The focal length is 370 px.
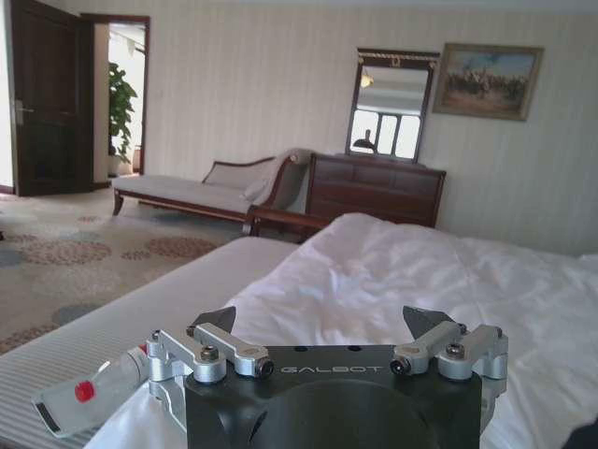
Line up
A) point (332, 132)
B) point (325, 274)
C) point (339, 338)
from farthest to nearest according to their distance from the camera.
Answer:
point (332, 132)
point (325, 274)
point (339, 338)

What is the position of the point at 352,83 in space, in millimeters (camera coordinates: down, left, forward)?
(-1349, -488, 3430)

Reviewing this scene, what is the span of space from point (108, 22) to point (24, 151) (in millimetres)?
1623

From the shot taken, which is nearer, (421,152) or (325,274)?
(325,274)

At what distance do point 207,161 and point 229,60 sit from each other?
1036 mm

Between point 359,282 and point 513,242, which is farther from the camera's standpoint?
point 513,242

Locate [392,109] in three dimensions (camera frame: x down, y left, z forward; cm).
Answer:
(-108.0, -84.3, 335.4)

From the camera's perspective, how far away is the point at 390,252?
1194 millimetres

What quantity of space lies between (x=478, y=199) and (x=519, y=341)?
9.704 ft

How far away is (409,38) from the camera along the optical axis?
3246 millimetres

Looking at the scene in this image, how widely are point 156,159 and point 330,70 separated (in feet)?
6.90

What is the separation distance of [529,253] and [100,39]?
189.09 inches

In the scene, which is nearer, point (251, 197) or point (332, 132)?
point (251, 197)

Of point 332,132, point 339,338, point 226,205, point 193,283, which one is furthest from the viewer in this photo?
point 332,132

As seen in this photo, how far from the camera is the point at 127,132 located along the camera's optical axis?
16.904 ft

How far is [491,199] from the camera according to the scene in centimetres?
330.1

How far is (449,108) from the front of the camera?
10.679 feet

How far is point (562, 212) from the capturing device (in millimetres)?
3170

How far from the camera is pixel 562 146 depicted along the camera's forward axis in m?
3.08

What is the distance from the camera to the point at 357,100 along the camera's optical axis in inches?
134.21

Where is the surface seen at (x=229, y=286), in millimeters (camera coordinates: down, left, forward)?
(187, 228, 1187)

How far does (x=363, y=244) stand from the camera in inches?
49.61

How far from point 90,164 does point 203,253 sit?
8.354 ft
